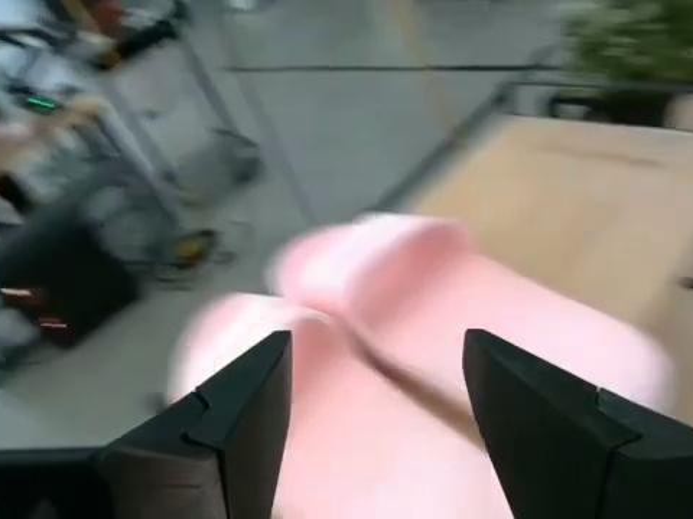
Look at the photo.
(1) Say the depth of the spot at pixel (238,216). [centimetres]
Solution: 255.3
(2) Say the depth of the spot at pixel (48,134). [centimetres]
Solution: 202.5
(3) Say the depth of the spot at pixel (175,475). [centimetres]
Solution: 4.4
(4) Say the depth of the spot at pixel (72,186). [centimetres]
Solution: 221.3
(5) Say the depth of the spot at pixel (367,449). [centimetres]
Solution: 22.6
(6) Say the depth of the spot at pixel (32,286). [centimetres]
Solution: 200.3
